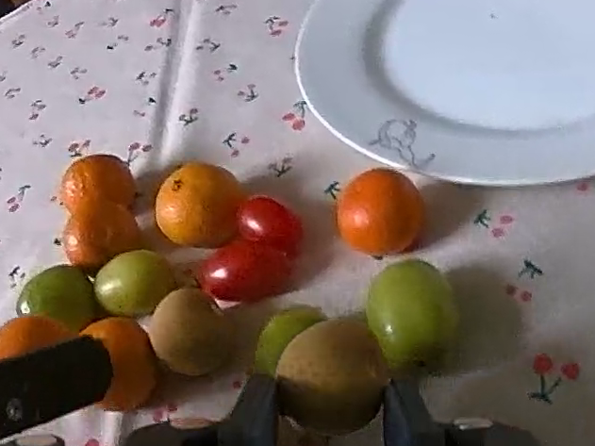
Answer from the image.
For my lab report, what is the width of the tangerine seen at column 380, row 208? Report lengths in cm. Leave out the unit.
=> 2.9
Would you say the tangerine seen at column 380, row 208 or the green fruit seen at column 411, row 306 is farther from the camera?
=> tangerine
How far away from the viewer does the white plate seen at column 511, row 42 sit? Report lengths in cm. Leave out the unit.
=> 28.7
